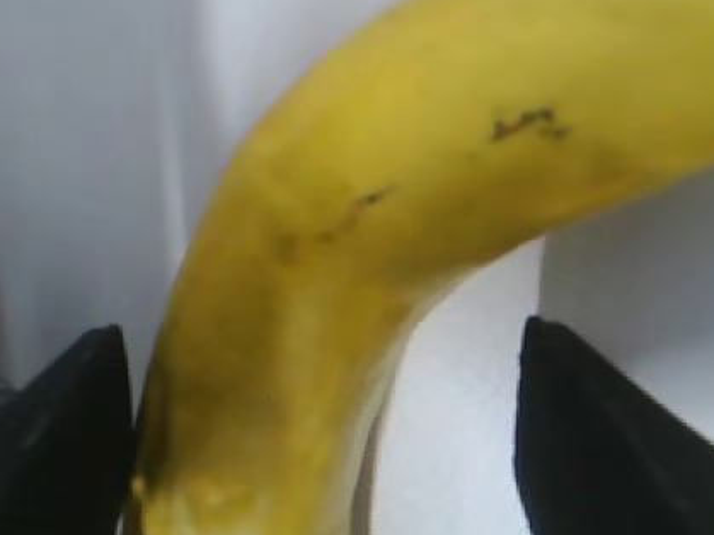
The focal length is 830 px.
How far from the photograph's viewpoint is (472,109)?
0.10 metres

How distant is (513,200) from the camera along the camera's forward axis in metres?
0.10

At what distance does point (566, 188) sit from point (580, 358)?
22mm

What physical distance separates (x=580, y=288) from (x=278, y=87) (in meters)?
0.06

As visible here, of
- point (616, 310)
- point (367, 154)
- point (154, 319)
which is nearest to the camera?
point (367, 154)

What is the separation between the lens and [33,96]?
0.578ft

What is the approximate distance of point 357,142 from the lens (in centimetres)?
10.3

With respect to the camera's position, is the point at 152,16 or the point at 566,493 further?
the point at 152,16

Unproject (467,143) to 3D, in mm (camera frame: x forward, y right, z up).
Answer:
(99, 13, 15)

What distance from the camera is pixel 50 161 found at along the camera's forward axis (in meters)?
0.18

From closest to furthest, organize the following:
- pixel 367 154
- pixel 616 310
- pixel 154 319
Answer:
pixel 367 154 → pixel 616 310 → pixel 154 319

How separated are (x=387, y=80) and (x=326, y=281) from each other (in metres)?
0.03

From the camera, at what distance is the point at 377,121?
102mm

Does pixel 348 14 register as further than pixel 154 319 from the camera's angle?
No

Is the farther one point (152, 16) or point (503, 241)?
point (152, 16)

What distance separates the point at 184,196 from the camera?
16.5cm

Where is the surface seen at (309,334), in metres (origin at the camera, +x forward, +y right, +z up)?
(0.112, -0.006, -0.009)

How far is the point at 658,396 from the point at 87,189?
118 millimetres

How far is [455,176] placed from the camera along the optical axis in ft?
0.33

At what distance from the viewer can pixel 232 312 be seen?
0.11 meters

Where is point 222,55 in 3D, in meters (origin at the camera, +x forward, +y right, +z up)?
(0.153, -0.025, 0.040)
